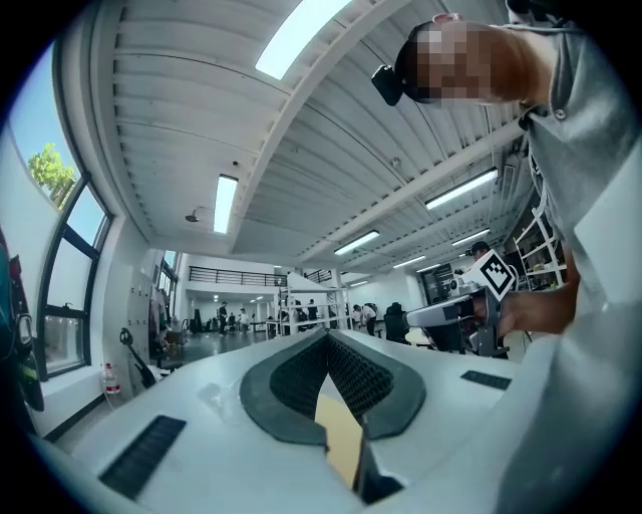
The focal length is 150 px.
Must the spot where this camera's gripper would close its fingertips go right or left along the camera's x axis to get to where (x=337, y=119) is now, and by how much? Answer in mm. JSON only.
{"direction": "right", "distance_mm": 120}

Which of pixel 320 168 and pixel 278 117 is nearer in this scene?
pixel 278 117

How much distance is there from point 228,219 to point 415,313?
2.333m

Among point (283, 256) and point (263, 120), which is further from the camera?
point (283, 256)

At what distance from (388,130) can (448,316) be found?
1.950 metres

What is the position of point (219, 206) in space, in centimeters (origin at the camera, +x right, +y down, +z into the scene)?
(-131.7, -62.4, 161.4)

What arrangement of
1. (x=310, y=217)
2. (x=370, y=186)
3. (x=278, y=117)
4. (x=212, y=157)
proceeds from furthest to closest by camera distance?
1. (x=310, y=217)
2. (x=370, y=186)
3. (x=212, y=157)
4. (x=278, y=117)

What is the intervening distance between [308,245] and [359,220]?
1570 mm

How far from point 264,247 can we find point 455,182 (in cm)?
434.0

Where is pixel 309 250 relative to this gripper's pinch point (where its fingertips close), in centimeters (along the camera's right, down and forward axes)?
(-42.8, -21.3, 401.1)

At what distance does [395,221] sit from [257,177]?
2882 mm

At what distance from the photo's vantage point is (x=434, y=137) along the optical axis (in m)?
1.327

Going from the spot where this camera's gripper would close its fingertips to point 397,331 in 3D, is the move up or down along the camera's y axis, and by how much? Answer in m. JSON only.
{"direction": "down", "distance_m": 1.530}

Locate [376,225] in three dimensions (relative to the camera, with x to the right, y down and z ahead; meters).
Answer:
(1.166, -0.696, 3.267)

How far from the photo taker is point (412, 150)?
1.546 meters

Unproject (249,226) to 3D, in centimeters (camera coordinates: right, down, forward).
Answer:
(-147.5, -58.5, 274.9)

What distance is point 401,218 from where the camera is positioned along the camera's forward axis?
3.096 m

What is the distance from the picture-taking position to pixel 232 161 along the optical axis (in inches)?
56.74

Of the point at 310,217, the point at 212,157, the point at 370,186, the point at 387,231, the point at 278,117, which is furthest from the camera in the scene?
the point at 387,231

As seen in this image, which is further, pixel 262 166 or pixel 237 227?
pixel 237 227

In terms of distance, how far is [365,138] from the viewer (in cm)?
141.9

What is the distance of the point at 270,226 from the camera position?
9.426ft

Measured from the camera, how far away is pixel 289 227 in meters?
2.993

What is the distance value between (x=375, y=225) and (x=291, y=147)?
7.937ft

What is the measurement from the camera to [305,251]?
4.237m

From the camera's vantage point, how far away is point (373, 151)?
1586 millimetres

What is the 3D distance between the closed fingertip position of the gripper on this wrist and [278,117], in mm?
1651
